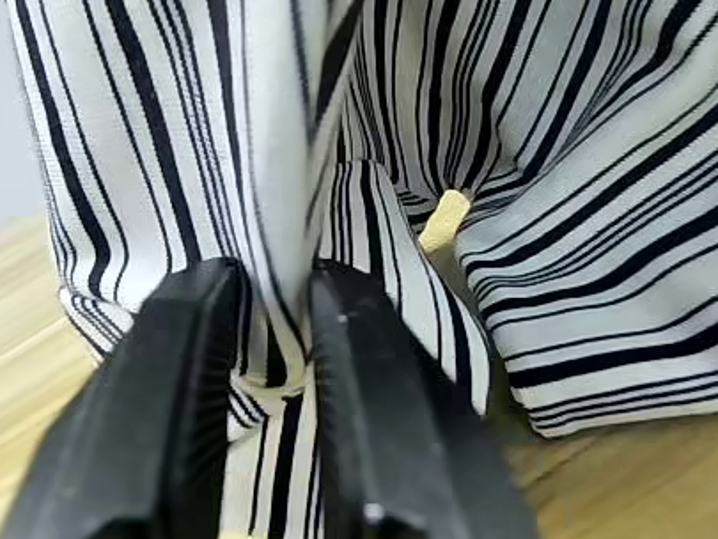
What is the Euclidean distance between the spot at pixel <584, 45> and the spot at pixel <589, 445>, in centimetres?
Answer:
8.3
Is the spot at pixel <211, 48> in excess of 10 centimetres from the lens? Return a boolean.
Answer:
false
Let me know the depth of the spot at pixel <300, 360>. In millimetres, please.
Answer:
99
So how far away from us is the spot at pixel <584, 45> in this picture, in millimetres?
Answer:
114
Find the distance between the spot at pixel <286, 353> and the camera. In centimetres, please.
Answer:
9.8
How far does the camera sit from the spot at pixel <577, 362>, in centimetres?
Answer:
12.6
